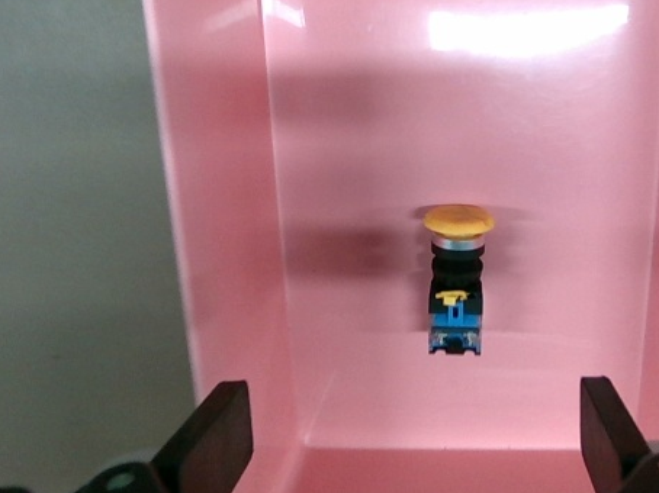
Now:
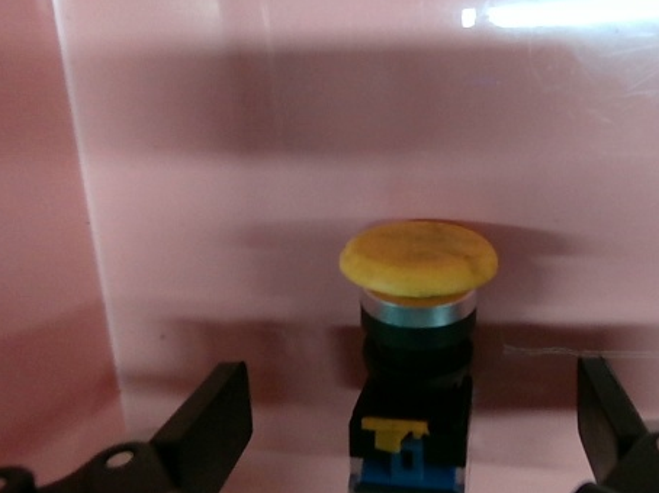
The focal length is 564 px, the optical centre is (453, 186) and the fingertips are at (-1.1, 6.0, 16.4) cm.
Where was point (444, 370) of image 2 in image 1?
[473, 268]
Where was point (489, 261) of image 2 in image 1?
[491, 221]
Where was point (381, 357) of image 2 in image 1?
[441, 264]
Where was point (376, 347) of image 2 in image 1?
[439, 259]
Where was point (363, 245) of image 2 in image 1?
[433, 211]
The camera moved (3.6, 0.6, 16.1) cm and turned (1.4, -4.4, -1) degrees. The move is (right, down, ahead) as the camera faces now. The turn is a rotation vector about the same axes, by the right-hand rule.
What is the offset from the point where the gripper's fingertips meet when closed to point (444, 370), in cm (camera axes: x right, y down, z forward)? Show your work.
In image 1: (473, 268)
Lens distortion: small
Corrected for the turn = (473, 268) rotated by (-1.4, 4.4, 1) degrees = (515, 283)
Disparity in y = 283 − 370 = -87 px
Pixels from centre = 283 − 186 = 97 px
Depth = (focal length × move down − pixels from centre × move ahead) / disparity = (564 × 0.6 − 97 × 16.1) / (-87) = (338.4 − 1561.7) / (-87) = -1223.3 / (-87) = 14.1 cm
Right of the camera = (x − centre x) × depth / focal length = (444 − 453) × 14.1 / 564 = -0.2 cm
Down from the camera = (y − centre y) × depth / focal length = (370 − 186) × 14.1 / 564 = 4.6 cm
From the fingertips = (right, down, depth) − fingertips = (-0.2, 4.6, 14.1) − (-1.1, 6.0, 16.4) = (0.9, -1.4, -2.3) cm
Would the fingertips close on that exact spot? maybe
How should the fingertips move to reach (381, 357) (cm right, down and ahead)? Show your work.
In image 1: (441, 264)
Lens distortion: small
Corrected for the turn = (441, 264) rotated by (-1.4, 4.4, 1) degrees = (483, 278)
Disparity in x = 483 − 381 = 102 px
Pixels from centre = 483 − 453 = 30 px
Depth = (focal length × move right − pixels from centre × move ahead) / disparity = (564 × 3.6 − 30 × 16.1) / 102 = (2030.4 − 483) / 102 = 1547.4 / 102 = 15.2 cm
Right of the camera = (x − centre x) × depth / focal length = (381 − 453) × 15.2 / 564 = -1.9 cm
Down from the camera = (y − centre y) × depth / focal length = (357 − 186) × 15.2 / 564 = 4.6 cm
From the fingertips = (right, down, depth) − fingertips = (-1.9, 4.6, 15.2) − (-1.1, 6.0, 16.4) = (-0.8, -1.4, -1.2) cm
Would the fingertips close on that exact spot? maybe
